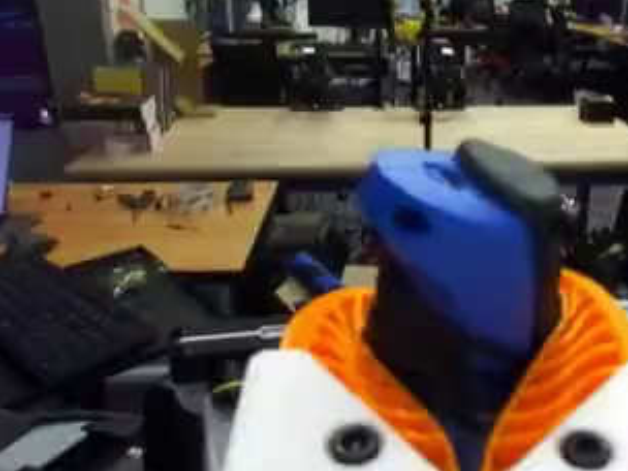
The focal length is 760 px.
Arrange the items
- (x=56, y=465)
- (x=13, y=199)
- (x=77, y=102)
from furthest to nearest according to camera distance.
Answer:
1. (x=77, y=102)
2. (x=13, y=199)
3. (x=56, y=465)

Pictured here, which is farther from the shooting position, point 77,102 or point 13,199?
point 77,102

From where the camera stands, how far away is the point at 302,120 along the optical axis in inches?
130.04

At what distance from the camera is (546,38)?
212.32 inches

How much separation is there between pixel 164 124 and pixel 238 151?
0.564 metres

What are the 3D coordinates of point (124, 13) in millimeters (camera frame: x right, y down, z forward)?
(-920, -1110, 4014)

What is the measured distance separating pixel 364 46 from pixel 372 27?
0.507 feet

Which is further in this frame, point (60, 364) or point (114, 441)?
point (60, 364)

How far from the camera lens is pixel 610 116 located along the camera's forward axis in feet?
9.581

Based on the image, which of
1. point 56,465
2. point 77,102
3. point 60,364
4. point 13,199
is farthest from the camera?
point 77,102

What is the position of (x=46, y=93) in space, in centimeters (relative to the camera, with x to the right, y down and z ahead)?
(-66.5, -36.0, 208.0)

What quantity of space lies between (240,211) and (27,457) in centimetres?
157.3

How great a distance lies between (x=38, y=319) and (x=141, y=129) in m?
1.933

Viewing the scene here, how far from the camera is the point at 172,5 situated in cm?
554.6

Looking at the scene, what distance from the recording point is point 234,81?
3.852 m

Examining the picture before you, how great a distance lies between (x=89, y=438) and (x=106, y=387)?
458 millimetres

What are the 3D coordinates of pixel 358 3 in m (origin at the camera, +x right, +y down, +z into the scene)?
(0.285, -1.459, 4.775)

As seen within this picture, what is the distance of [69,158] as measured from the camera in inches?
111.74

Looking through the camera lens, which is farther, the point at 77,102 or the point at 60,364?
the point at 77,102

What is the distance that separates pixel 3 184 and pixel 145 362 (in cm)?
115.9

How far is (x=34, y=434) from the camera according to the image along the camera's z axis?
452 mm

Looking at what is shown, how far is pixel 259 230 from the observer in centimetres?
184.8

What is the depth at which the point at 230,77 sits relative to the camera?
12.638 feet
